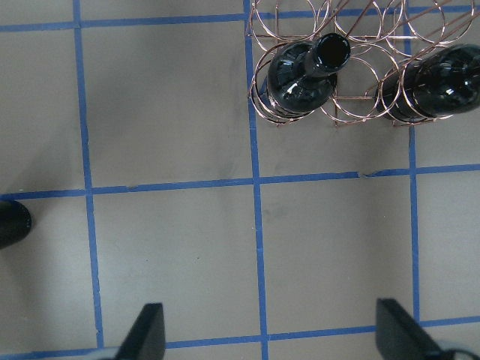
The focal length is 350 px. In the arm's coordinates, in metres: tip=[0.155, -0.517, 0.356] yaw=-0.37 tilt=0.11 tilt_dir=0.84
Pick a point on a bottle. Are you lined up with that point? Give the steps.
Bottle: pixel (442, 82)
Spot straight below the gripper: (242, 220)
Gap right in the picture ≈ 0.206 m
Gap up in the picture ≈ 0.156 m
Picture right, in the arm's axes = (cos(yaw), sin(yaw)) = (cos(-0.37), sin(-0.37)) = (0.932, -0.362)
Picture up, in the arm's axes = (-sin(yaw), cos(yaw)) = (0.362, 0.932)
Move = gap right * picture right + gap up * picture up = 0.206 * (0.932, -0.362) + 0.156 * (0.362, 0.932) = (0.248, 0.071) m
Goal = tip + move = (0.155, -0.517) + (0.248, 0.071) = (0.403, -0.446) m
Length of the move = sqrt(0.248^2 + 0.071^2) = 0.258 m
Lined up (within 0.02 m)? 0.258 >= 0.02, so no
